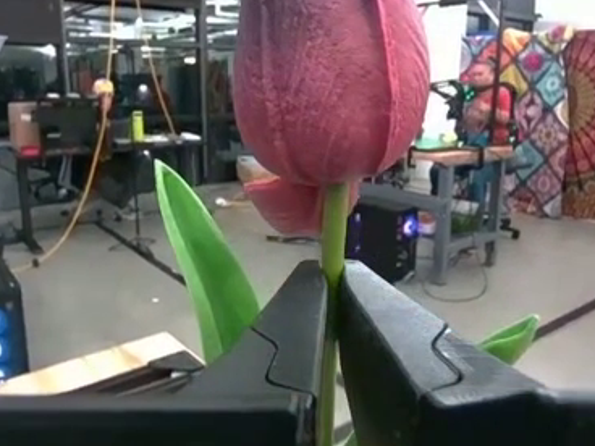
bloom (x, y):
<330, 44>
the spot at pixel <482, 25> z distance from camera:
462 centimeters
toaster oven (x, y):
no toaster oven in this image
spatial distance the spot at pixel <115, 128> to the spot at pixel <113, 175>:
47 centimeters
